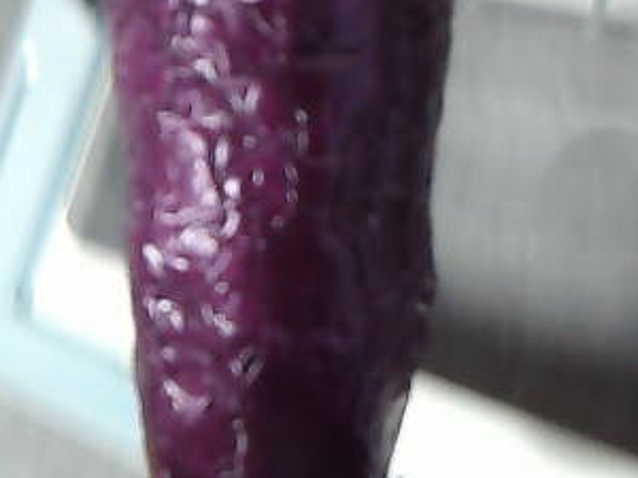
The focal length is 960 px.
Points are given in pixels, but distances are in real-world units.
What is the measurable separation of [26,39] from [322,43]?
0.674 feet

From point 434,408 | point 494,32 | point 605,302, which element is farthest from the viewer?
point 494,32

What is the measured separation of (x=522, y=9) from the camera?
25.9cm

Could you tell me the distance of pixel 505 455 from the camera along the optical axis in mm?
207

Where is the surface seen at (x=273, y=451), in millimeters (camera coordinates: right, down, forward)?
(-5, 22, 96)

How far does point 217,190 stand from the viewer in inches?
3.50

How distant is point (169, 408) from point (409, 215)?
32mm

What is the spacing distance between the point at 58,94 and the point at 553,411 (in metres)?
0.16

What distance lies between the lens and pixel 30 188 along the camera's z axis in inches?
10.46

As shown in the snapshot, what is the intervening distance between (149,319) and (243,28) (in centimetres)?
3.1

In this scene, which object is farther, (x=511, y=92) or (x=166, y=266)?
(x=511, y=92)

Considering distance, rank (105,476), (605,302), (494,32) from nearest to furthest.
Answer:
(605,302), (494,32), (105,476)

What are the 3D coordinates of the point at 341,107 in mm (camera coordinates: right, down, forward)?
(2, -12, 87)

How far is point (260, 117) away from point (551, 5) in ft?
0.62

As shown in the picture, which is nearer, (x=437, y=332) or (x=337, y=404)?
(x=337, y=404)

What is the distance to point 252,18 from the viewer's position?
0.276 ft

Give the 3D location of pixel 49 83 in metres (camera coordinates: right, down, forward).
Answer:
(-0.074, -0.043, 0.267)

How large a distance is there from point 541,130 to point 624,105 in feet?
0.07

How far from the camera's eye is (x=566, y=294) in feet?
0.80

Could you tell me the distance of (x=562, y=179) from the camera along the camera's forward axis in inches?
9.81

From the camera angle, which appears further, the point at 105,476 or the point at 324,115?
the point at 105,476

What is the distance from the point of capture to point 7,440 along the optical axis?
1.017 feet

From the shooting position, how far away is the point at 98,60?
0.861 feet
